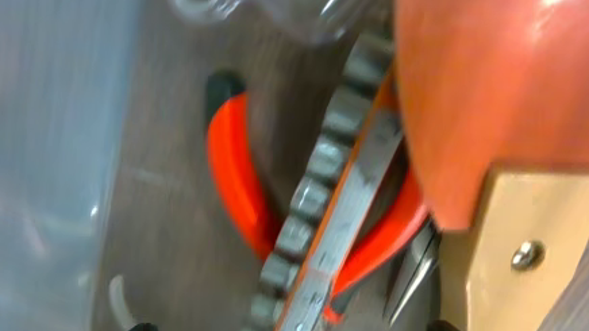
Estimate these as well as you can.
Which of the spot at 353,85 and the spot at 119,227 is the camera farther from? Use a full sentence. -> Measured from the camera, the farther of the spot at 353,85 and the spot at 119,227 is the spot at 119,227.
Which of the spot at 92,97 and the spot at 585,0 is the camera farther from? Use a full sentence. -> Measured from the camera, the farther of the spot at 92,97 and the spot at 585,0 is the spot at 92,97.
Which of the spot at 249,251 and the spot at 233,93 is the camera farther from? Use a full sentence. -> Measured from the camera, the farther of the spot at 249,251 and the spot at 233,93 is the spot at 249,251.
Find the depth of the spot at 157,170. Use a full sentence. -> The distance between the camera and the spot at 157,170 comes out to 0.161 m.
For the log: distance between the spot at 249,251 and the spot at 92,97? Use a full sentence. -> The actual distance between the spot at 249,251 and the spot at 92,97 is close to 0.079 m.
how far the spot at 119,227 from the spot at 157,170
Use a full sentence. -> Taking depth into account, the spot at 119,227 and the spot at 157,170 are 0.030 m apart.
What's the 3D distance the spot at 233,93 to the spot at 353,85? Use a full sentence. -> The vector from the spot at 233,93 to the spot at 353,85 has a length of 0.036 m.
